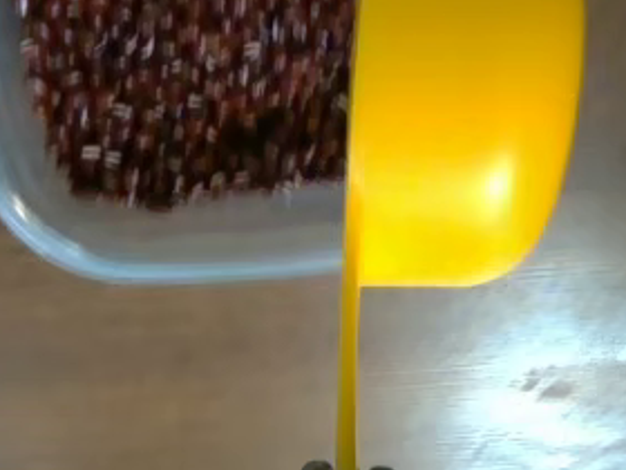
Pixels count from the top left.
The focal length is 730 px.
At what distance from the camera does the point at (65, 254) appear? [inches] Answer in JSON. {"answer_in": 8.3}
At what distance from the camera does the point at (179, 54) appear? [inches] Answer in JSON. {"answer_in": 8.7}
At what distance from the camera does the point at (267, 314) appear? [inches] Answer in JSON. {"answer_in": 11.9}
